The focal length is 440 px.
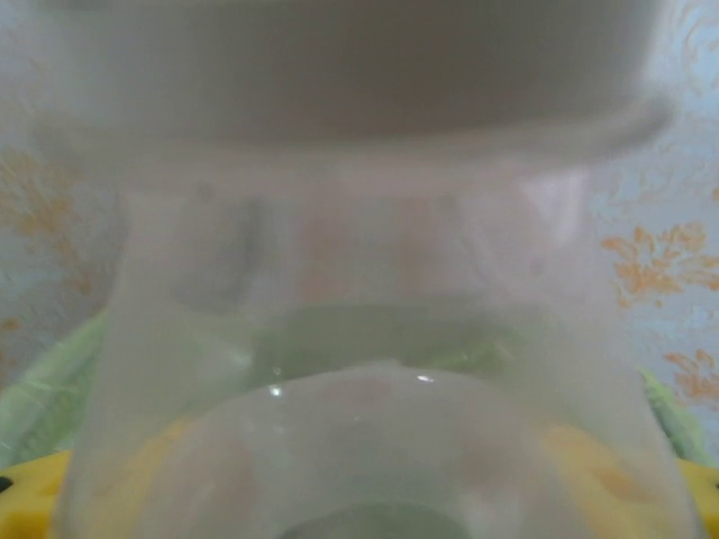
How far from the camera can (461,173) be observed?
10.01 inches

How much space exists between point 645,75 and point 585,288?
12.0 centimetres

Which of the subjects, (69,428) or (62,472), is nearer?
(62,472)

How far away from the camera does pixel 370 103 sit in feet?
0.81

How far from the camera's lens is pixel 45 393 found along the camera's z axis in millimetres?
163

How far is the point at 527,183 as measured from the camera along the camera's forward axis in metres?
0.24

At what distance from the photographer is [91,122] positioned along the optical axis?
25.0 centimetres

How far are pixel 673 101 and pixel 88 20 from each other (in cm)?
27.6

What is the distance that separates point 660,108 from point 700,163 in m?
0.03

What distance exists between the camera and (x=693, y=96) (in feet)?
0.59

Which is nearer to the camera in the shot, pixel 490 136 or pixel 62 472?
pixel 62 472

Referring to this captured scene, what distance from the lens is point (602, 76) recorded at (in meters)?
0.19

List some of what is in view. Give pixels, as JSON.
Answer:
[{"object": "clear bottle", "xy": [360, 338]}]

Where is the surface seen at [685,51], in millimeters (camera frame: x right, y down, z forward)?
(130, -86, 172)

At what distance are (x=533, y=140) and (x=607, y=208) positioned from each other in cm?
5.2

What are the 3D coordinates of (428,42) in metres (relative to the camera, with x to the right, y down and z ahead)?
(0.036, -0.111, 0.213)

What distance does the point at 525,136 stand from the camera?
22.7 centimetres

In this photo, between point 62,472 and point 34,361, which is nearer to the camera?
point 62,472
